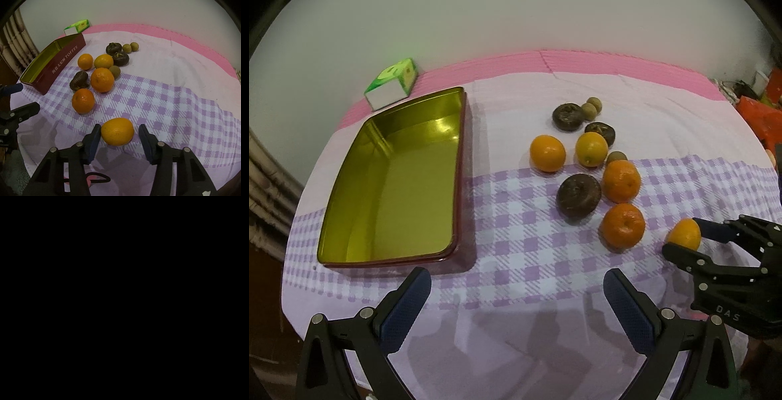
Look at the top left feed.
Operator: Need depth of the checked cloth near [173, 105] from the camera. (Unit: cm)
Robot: 14.1 cm
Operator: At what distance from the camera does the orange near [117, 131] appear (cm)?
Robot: 9.8 cm
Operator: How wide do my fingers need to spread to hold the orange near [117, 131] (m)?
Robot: 0.040 m
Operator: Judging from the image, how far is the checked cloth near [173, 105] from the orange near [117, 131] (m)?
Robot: 0.107 m
